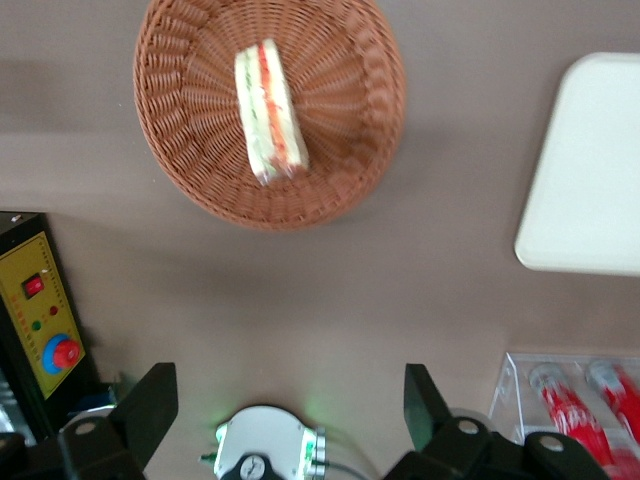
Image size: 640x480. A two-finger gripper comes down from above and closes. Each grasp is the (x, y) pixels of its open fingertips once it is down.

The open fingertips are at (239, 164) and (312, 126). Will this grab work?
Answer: Yes

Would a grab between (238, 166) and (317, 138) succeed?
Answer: Yes

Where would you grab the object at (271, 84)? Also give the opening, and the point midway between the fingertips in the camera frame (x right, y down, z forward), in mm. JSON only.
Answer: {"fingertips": [[235, 158], [311, 124]], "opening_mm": 85, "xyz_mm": [-50, -103, 385]}

